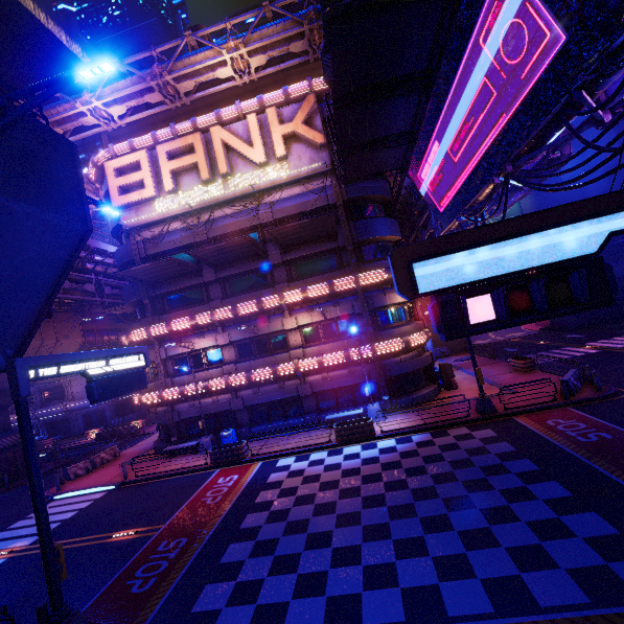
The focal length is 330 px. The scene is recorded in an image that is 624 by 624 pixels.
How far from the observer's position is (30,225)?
27.1ft

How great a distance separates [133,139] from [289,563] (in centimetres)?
2784

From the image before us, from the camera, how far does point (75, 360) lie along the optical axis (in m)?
10.00

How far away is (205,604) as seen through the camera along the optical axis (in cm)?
873

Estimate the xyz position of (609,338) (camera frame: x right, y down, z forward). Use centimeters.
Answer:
(2752, 244, 3111)

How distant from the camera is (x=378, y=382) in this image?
2204 cm

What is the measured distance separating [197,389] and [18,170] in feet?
56.9

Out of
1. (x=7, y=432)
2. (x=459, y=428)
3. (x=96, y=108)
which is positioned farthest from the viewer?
(x=7, y=432)

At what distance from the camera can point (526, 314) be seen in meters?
5.24

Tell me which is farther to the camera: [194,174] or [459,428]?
[194,174]

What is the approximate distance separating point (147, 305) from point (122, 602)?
18.9m

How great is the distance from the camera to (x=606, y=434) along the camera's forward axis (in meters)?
13.1

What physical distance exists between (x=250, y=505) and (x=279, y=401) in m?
10.2

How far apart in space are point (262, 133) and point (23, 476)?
33.1 metres

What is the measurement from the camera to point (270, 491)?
579 inches

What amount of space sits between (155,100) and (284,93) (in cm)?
866

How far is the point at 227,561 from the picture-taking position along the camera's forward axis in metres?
10.4

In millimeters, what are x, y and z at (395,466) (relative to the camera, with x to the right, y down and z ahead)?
(3627, 6731, 14423)

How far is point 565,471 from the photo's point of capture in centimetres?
1119

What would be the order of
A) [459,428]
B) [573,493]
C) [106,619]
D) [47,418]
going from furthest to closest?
[47,418] > [459,428] > [573,493] > [106,619]

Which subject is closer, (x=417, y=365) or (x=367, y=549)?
(x=367, y=549)

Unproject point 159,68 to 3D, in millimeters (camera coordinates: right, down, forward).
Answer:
(-9435, -15022, 20900)

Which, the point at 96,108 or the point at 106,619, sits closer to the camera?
the point at 106,619
